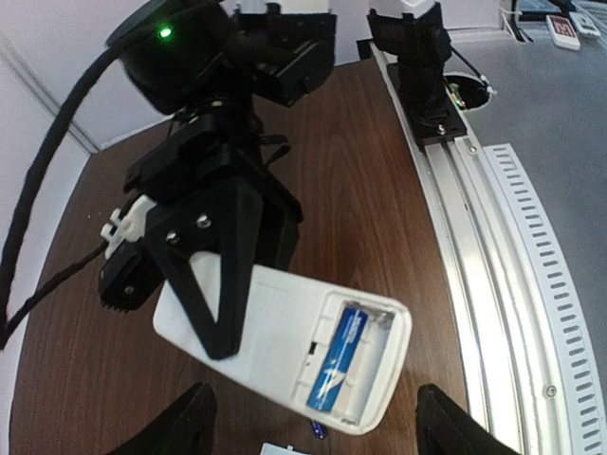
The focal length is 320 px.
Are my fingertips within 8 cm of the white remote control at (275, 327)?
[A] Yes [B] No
A
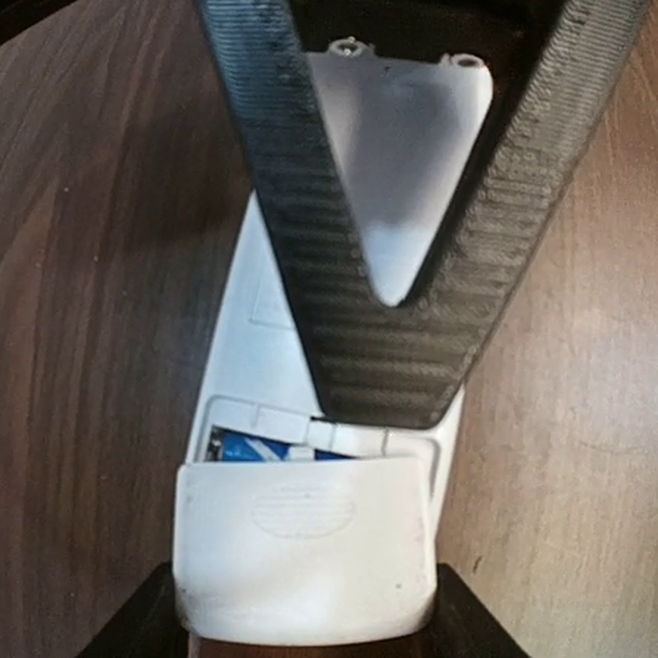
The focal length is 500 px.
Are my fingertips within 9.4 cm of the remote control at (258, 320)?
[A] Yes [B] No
A
